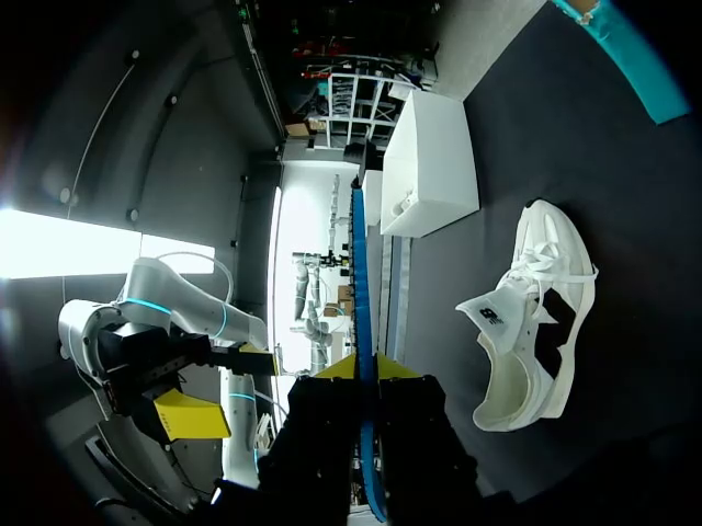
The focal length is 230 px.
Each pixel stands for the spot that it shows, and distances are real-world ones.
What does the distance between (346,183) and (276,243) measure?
198.8cm

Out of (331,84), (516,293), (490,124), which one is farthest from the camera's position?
(331,84)

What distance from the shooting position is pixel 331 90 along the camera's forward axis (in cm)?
259.3

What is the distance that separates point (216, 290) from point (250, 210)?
195.0 cm

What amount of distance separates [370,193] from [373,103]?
275.2 cm

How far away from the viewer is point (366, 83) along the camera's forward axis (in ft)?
9.82

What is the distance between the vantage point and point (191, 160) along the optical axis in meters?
2.40

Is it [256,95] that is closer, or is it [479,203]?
[479,203]

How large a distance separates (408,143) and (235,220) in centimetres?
477.7

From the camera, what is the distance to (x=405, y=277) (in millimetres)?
957

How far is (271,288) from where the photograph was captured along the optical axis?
183.73 inches

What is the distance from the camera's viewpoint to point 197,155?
2.52m

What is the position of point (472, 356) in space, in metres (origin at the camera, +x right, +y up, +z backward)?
(0.218, -0.182, -0.423)

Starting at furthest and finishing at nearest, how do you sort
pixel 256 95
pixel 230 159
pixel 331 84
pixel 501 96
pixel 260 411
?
pixel 260 411 > pixel 230 159 > pixel 256 95 > pixel 331 84 > pixel 501 96

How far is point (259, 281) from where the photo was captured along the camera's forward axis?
4.65 meters

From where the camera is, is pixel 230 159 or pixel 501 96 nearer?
pixel 501 96

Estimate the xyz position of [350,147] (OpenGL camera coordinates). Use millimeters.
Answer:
(-353, 2507, -4244)

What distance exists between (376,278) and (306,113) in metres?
3.25

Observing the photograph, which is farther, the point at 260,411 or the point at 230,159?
the point at 260,411

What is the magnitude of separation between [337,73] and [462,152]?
9.866 ft

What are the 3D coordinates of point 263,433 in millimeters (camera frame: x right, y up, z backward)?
(-2198, -3468, -3597)

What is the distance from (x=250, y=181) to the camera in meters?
4.55

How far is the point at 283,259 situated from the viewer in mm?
4757
